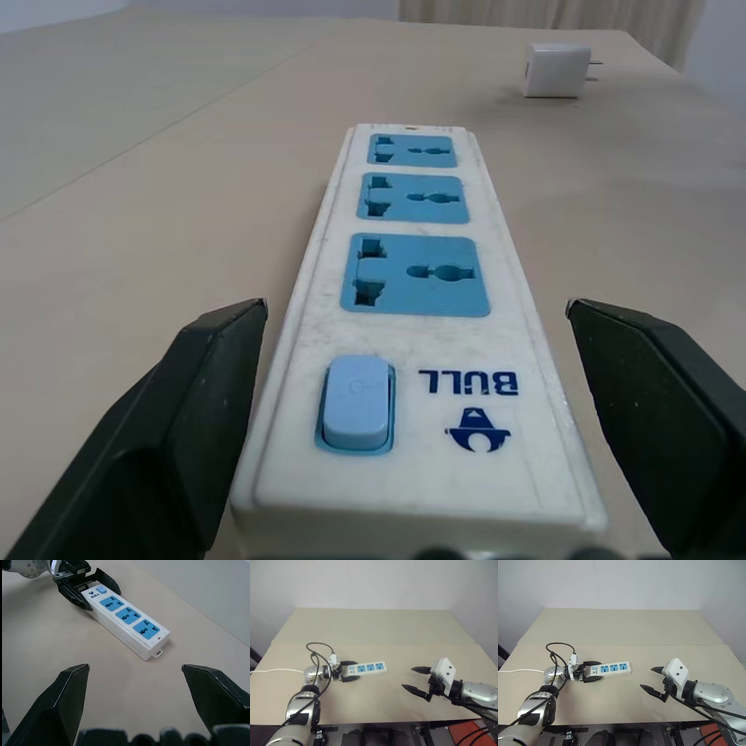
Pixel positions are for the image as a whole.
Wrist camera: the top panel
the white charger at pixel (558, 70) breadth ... 47 millimeters
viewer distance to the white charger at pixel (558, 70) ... 342 millimeters
